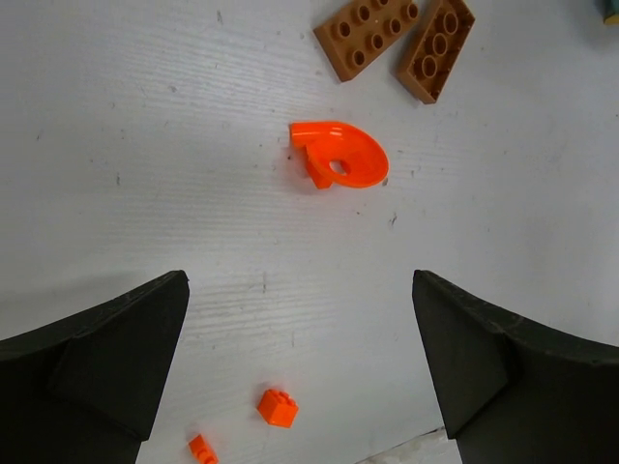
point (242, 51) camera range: 0.18 meters
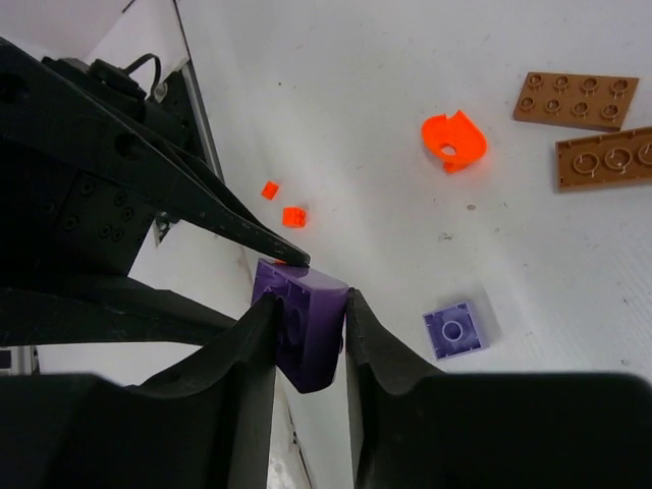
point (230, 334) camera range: 0.10 meters
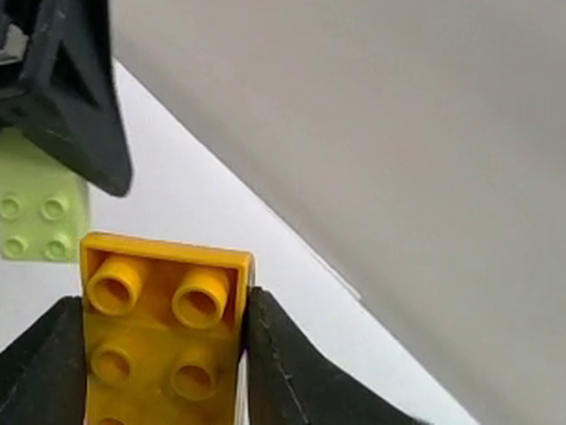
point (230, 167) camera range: 0.82 meters
